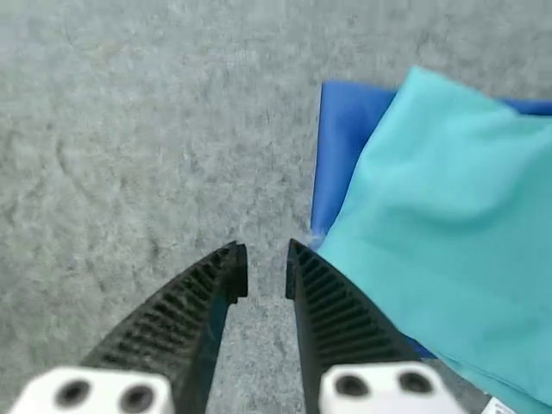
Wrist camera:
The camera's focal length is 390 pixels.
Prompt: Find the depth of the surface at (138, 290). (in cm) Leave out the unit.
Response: 26

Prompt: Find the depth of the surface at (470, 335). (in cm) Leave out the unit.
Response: 19

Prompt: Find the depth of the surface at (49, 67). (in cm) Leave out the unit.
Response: 29

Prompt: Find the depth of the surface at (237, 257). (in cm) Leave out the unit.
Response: 13

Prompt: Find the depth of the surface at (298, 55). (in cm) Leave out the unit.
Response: 26

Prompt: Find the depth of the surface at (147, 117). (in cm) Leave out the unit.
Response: 27

